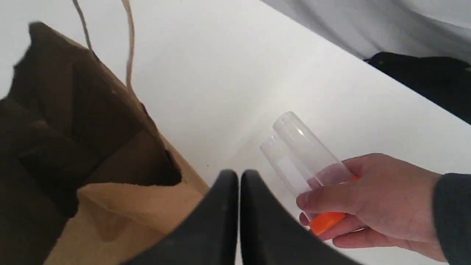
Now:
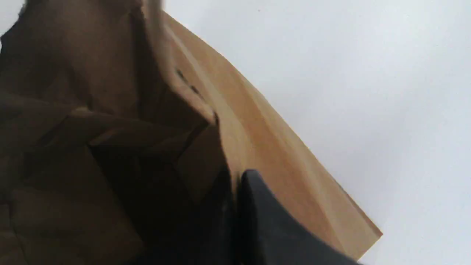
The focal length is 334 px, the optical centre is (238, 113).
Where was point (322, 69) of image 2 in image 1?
[246, 103]
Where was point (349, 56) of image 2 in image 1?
[265, 99]
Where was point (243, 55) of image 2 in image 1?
[190, 82]
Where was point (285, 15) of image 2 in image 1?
[226, 61]
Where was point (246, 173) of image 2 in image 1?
on the gripper
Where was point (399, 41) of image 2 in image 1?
[297, 96]
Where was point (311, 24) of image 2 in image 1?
[244, 72]
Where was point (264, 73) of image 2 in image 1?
[204, 97]
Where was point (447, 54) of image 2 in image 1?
[324, 110]
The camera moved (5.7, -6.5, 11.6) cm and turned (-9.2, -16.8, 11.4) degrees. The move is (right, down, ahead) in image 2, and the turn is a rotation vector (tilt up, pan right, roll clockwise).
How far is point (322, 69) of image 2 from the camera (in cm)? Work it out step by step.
In image 1: (246, 103)
Lens distortion: small
Without the rotation = (246, 103) rotated by (9.2, 16.8, -11.4) degrees = (340, 35)
Disparity in y = 35 - 69 = -34 px
Pixels from centre = 35 - 113 = -78 px
Depth = (focal length * move down - pixels from centre * move ahead) / disparity = (334 * (-6.5) - (-78) * 11.6) / (-34) = (-2171 - (-904.8)) / (-34) = -1266.2 / (-34) = 37.2 cm
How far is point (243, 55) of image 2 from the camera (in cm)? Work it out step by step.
In image 1: (190, 82)
Lens distortion: small
Without the rotation = (190, 82) rotated by (9.2, 16.8, -11.4) degrees = (277, 27)
Disparity in x = 277 - 243 = 34 px
Pixels from centre = 277 - 238 = 39 px
Depth = (focal length * move right - pixels from centre * move ahead) / disparity = (334 * 5.7 - 39 * 11.6) / 34 = (1903.8 - 452.4) / 34 = 1451.4 / 34 = 42.7 cm
